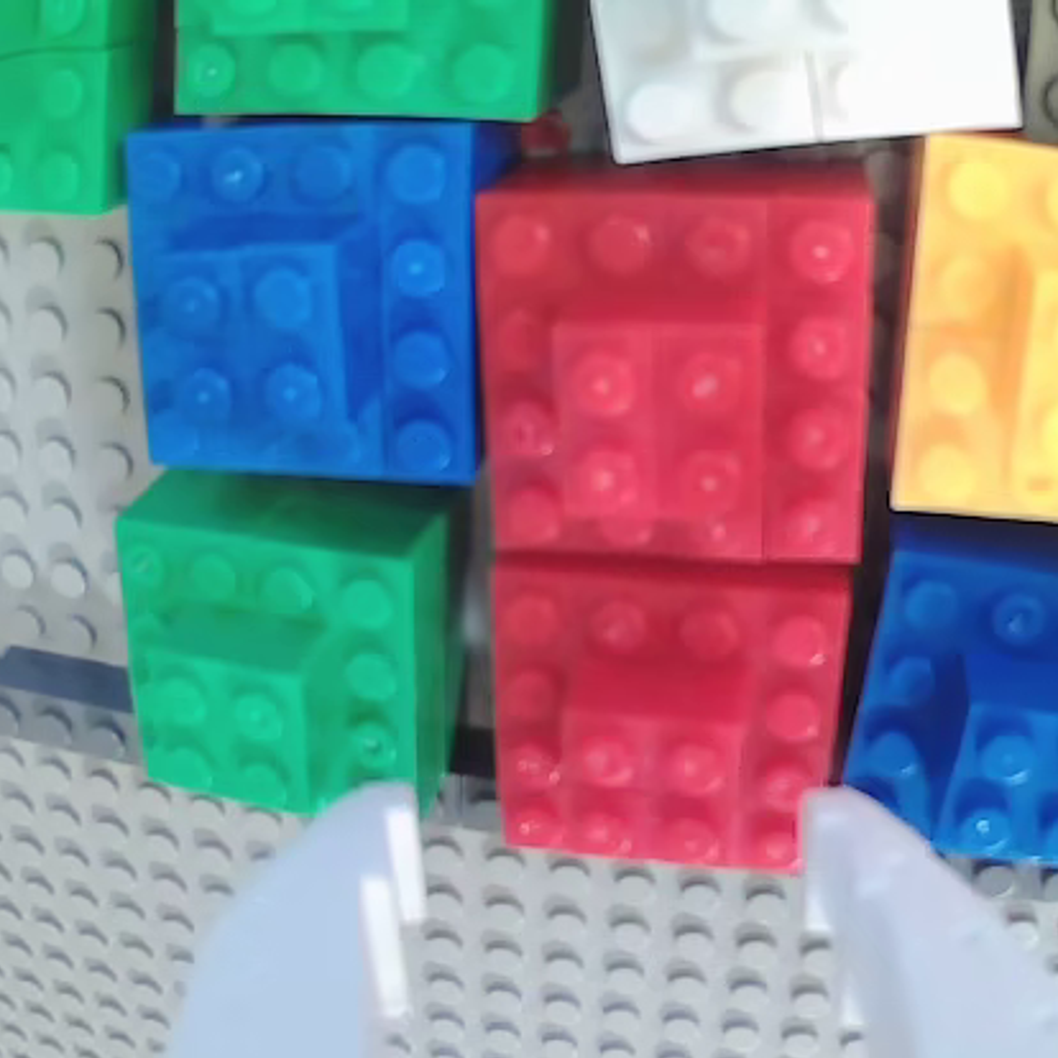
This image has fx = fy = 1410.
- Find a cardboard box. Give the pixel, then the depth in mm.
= No cardboard box in this image.
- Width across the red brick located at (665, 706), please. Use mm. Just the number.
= 32
